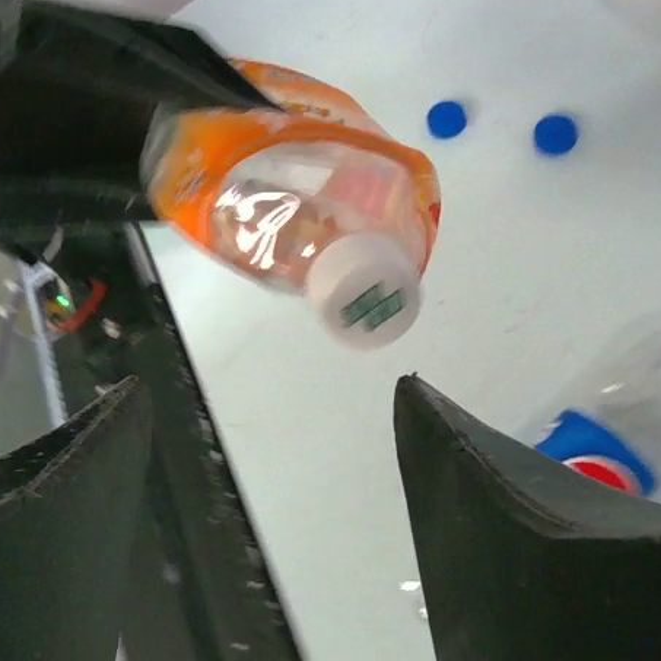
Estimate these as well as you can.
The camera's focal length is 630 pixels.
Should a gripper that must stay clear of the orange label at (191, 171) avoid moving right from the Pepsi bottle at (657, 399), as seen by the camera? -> No
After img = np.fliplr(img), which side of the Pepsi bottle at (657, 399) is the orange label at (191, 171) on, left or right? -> Right
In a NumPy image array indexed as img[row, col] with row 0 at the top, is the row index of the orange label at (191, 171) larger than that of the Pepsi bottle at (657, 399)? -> No
